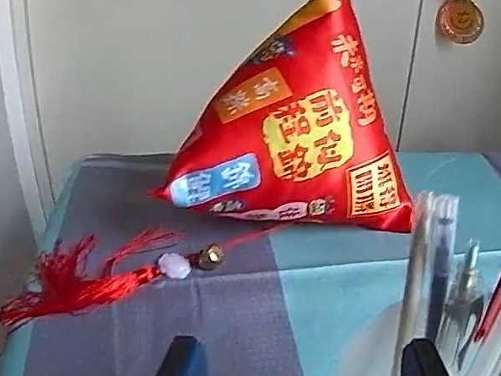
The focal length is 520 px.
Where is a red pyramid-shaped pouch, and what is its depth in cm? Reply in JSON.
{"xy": [291, 142], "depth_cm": 33.6}
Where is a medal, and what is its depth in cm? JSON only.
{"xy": [460, 20], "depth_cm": 65.2}
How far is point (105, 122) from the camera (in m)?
0.655
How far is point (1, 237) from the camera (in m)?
0.647
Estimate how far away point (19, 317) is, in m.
0.293
